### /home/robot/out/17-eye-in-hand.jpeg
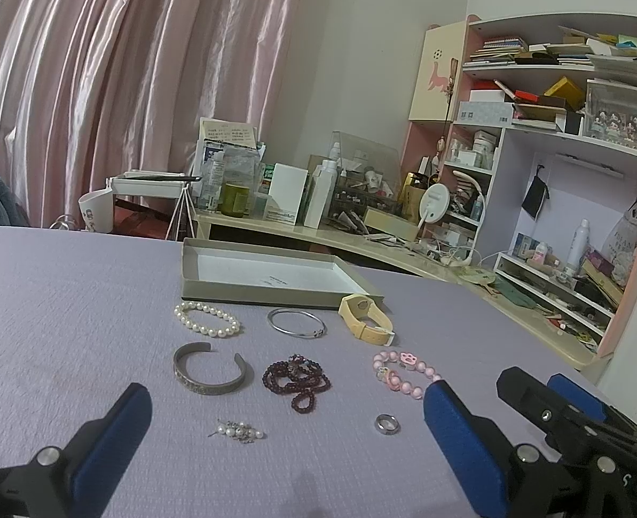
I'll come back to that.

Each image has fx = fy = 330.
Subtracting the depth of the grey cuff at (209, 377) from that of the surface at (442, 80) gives 39.5 in.
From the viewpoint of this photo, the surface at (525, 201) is 44.5 in away.
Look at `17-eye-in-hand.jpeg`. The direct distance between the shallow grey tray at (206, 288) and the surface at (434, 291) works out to 20.6 in.
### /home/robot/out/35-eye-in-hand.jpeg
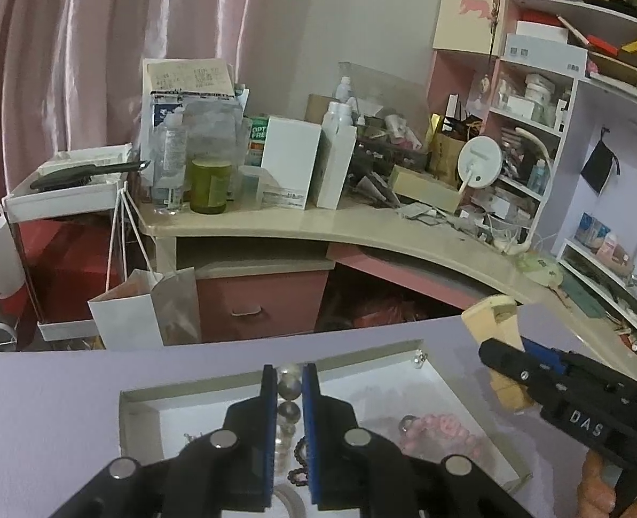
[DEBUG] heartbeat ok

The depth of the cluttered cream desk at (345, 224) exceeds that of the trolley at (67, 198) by 12.7 in.
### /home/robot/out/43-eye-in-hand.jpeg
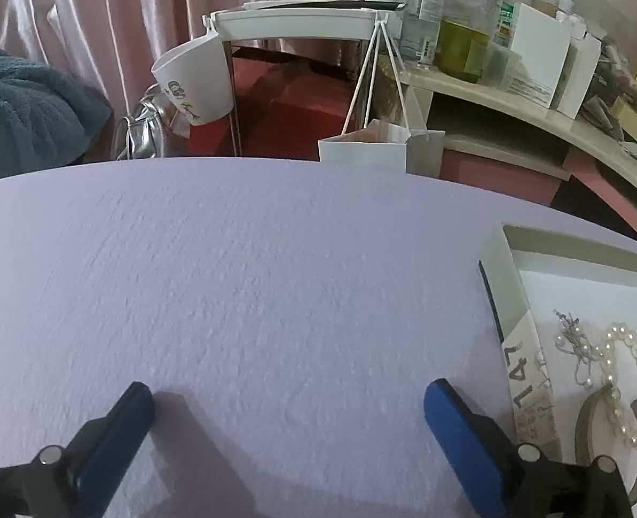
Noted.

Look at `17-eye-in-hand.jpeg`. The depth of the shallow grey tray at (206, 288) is 15.3 in.
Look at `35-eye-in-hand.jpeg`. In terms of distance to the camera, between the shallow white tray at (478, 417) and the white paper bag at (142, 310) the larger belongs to the white paper bag.
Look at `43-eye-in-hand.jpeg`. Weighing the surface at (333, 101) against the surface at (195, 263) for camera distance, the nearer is the surface at (195, 263).
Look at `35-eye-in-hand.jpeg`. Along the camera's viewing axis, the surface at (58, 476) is 5.4 in out.
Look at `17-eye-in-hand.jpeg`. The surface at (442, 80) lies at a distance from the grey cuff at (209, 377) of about 59.7 in.
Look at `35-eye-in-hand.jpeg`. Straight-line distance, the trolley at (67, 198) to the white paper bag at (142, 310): 8.5 in.
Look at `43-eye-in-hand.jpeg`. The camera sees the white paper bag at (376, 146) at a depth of 16.0 in.
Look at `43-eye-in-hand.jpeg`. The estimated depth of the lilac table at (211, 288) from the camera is 5.5 in.
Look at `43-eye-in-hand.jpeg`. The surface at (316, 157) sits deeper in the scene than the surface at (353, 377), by 14.3 in.
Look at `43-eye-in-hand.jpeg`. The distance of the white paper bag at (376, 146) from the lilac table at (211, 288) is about 13.1 in.
